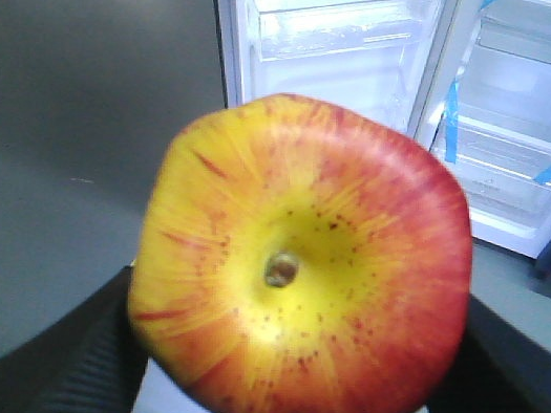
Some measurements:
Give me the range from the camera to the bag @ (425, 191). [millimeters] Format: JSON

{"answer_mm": null}

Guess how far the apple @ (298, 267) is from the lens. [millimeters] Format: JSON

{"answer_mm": 102}

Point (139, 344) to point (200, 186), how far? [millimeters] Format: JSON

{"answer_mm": 30}

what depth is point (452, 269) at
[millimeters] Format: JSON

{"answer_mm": 96}

